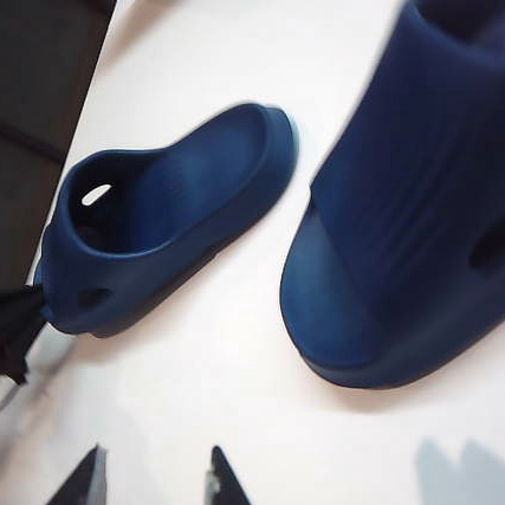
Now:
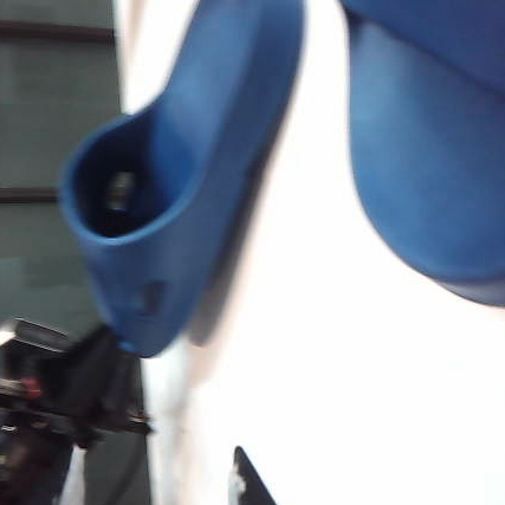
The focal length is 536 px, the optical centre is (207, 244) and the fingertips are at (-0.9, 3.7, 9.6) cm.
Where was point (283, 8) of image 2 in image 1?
[280, 169]
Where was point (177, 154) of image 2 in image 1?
[159, 205]
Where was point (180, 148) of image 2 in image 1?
[163, 202]
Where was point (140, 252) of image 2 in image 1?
[107, 266]
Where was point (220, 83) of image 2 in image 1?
[217, 179]
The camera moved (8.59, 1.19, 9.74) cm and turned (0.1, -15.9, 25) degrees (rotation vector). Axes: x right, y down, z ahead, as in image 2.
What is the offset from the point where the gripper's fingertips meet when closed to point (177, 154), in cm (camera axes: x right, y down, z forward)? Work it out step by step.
Match in image 1: (159, 205)
Lens distortion: small
Corrected for the turn = (159, 205) rotated by (-0.1, 15.9, -25) degrees = (292, 197)
Parallax in x = 292 − 177 = 115 px
Pixels from centre = 292 − 207 = 85 px
Depth = (focal length × move right − pixels from centre × move ahead) / parallax = (536 × 8.59 − 85 × 9.74) / 115 = (4604.24 − 827.9) / 115 = 3776.34 / 115 = 32.8 cm
Right of the camera = (x − centre x) × depth / focal length = (177 − 207) × 32.8 / 536 = -1.8 cm
Down from the camera = (y − centre y) × depth / focal length = (154 − 244) × 32.8 / 536 = -5.5 cm
Offset = (right, down, depth) − fingertips = (-1.8, -5.5, 32.8) − (-0.9, 3.7, 9.6) = (-0.9, -9.2, 23.2) cm
Between the fingers? no
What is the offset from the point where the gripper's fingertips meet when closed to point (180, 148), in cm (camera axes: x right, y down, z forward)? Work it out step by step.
Match in image 1: (163, 202)
Lens distortion: small
Corrected for the turn = (163, 202) rotated by (-0.1, 15.9, -25) degrees = (295, 193)
Parallax in x = 295 − 180 = 115 px
Pixels from centre = 295 − 207 = 88 px
Depth = (focal length × move right − pixels from centre × move ahead) / parallax = (536 × 8.59 − 88 × 9.74) / 115 = (4604.24 − 857.12) / 115 = 3747.12 / 115 = 32.6 cm
Right of the camera = (x − centre x) × depth / focal length = (180 − 207) × 32.6 / 536 = -1.6 cm
Down from the camera = (y − centre y) × depth / focal length = (148 − 244) × 32.6 / 536 = -5.8 cm
Offset = (right, down, depth) − fingertips = (-1.6, -5.8, 32.6) − (-0.9, 3.7, 9.6) = (-0.7, -9.5, 23.0) cm
Between the fingers? no
